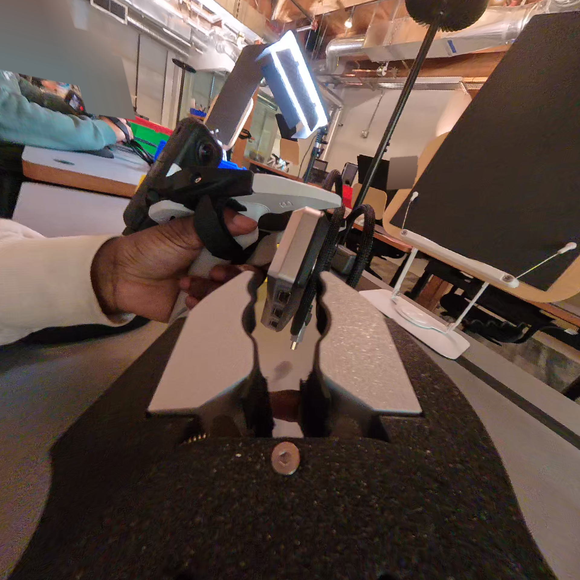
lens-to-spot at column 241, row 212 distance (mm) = 164
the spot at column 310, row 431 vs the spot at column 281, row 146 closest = spot at column 310, row 431
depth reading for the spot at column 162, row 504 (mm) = 44
